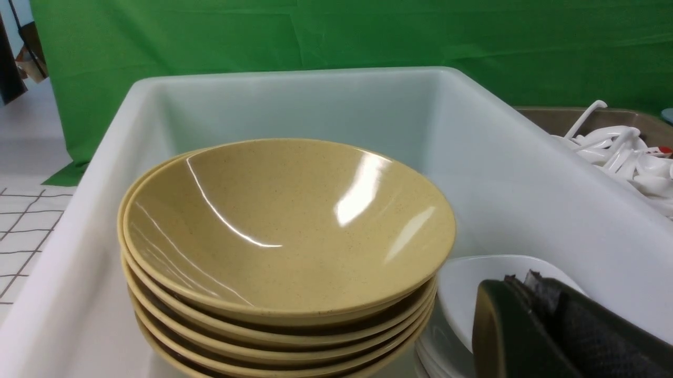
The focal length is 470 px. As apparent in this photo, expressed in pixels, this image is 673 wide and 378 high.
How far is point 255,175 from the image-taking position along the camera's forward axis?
0.409m

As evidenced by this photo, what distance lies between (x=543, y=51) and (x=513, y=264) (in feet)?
1.209

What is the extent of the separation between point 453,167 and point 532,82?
0.647 ft

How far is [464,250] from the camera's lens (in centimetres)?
52.2

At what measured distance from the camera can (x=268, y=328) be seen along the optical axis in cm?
25.1

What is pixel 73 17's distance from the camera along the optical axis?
541 mm

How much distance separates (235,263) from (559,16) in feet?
1.693

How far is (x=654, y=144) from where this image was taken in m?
0.643

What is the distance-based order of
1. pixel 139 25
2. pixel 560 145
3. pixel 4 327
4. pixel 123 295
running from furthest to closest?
1. pixel 139 25
2. pixel 560 145
3. pixel 123 295
4. pixel 4 327

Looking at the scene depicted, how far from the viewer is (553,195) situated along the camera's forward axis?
40.5cm

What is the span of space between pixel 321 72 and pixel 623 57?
1.377 feet

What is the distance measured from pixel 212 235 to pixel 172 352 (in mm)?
116

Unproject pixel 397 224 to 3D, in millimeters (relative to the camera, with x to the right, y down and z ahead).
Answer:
(46, 24, 372)

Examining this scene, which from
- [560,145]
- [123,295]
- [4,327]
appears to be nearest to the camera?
[4,327]

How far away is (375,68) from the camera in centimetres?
58.8

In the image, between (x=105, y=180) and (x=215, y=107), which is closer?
(x=105, y=180)

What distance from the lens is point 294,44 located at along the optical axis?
0.589m

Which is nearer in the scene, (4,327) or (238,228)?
(4,327)

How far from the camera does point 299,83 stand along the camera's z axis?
0.559 meters

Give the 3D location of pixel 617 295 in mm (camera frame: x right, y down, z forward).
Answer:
(203, 73, 347)

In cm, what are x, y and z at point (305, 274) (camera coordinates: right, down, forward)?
(-2.6, 6.4, 37.9)

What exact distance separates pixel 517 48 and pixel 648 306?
405 mm

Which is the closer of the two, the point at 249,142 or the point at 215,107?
the point at 249,142
